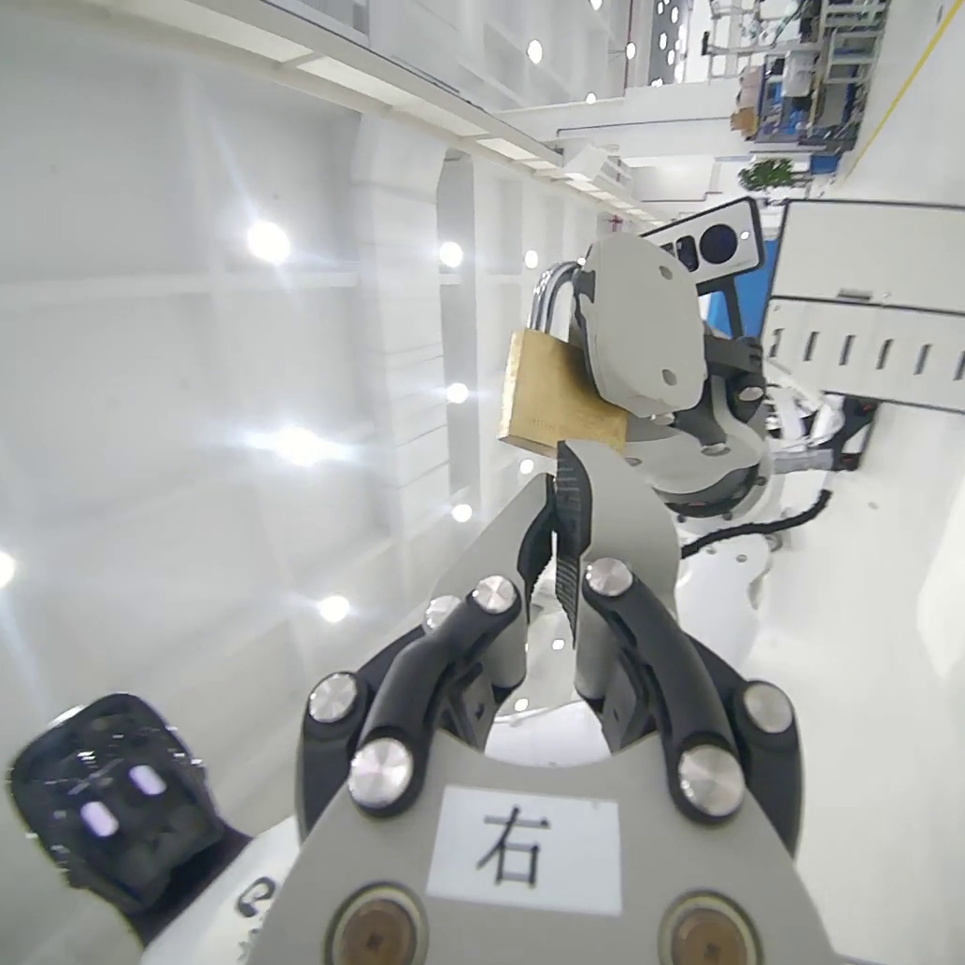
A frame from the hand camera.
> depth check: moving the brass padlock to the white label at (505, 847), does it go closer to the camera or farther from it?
closer
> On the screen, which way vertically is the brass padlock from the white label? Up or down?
up
